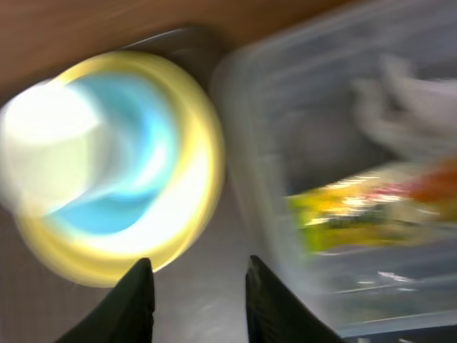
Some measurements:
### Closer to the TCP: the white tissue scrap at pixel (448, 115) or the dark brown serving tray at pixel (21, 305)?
Should be the white tissue scrap.

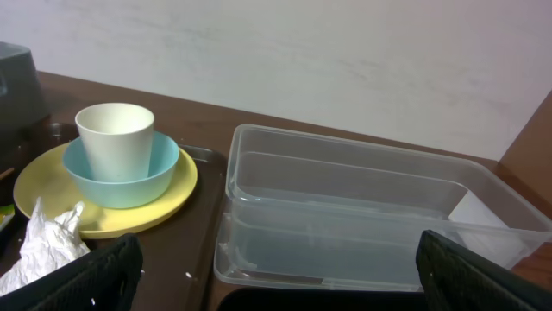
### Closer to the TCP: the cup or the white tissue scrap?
Should be the white tissue scrap.

